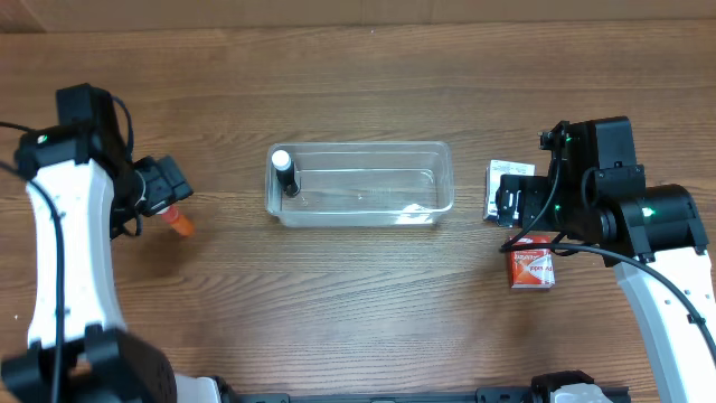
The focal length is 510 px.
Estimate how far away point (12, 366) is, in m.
0.389
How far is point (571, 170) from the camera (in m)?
0.538
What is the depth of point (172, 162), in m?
0.717
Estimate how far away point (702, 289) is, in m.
0.424
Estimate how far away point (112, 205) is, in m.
0.625
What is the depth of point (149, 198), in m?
0.674
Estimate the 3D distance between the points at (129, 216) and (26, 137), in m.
0.186
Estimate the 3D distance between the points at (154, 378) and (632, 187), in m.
0.481
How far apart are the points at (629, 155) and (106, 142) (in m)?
0.525
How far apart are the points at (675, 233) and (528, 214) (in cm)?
19.6
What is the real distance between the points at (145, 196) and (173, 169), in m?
0.063
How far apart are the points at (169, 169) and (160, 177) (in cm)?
2.8
